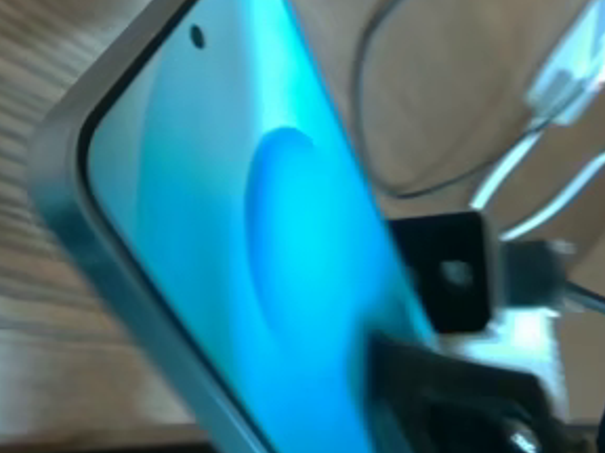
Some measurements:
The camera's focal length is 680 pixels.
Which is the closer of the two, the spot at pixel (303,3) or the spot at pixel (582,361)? The spot at pixel (303,3) is the nearer one.
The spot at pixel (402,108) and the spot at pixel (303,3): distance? Just about 0.118 m.
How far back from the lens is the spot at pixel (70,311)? I'd estimate 0.327 m.
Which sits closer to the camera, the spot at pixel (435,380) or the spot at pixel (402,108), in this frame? the spot at pixel (435,380)
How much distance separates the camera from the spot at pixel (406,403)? 0.144 m from the camera.
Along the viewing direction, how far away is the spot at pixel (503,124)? I'd say 0.480 m.
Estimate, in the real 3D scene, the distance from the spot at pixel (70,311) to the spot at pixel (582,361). That's roughly 0.686 m.
